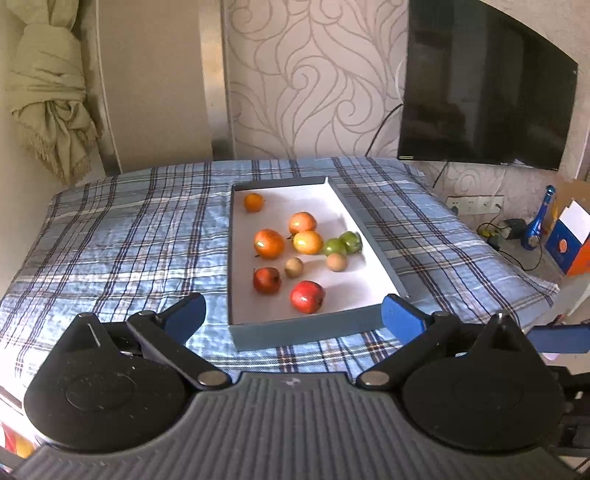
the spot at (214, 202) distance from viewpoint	0.505 metres.
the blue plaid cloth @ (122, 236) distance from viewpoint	0.423 metres.
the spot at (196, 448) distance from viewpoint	0.037 metres.
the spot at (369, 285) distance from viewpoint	0.321 metres.
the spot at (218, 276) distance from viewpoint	0.348 metres.
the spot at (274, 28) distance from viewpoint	0.565 metres.
